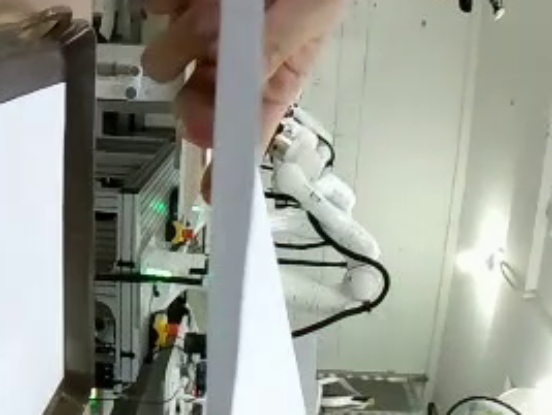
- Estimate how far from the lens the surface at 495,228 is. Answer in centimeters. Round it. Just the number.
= 458
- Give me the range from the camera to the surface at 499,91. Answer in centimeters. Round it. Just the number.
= 451
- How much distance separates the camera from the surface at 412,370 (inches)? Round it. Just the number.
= 219
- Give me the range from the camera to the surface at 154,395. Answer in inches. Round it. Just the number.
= 94
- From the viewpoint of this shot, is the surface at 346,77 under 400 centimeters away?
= no
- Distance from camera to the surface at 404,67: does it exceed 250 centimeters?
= yes
